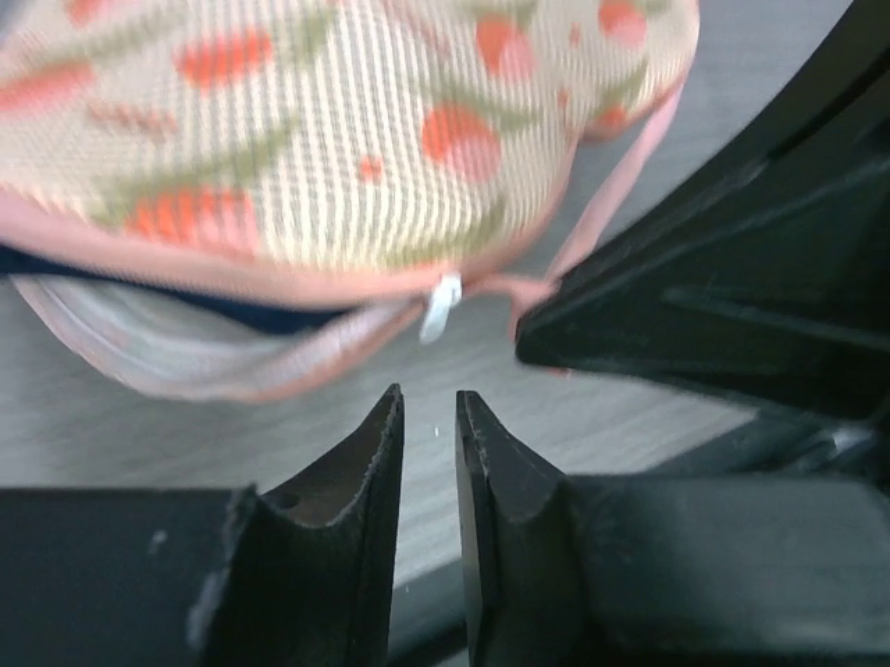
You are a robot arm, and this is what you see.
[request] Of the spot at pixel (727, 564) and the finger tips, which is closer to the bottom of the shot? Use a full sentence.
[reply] The spot at pixel (727, 564) is nearer the bottom of the shot than the finger tips.
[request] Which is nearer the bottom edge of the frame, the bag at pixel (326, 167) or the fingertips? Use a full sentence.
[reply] The fingertips are nearer the bottom of the frame than the bag at pixel (326, 167).
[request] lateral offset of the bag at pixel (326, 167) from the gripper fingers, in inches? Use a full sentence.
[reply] I need to move sideways to line up with the bag at pixel (326, 167), and the move is 0.9 inches to the left.
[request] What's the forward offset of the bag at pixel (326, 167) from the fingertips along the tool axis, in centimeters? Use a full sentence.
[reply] Along the gripper's pointing direction, the bag at pixel (326, 167) lies ahead of the fingertips by 2.2 centimeters.
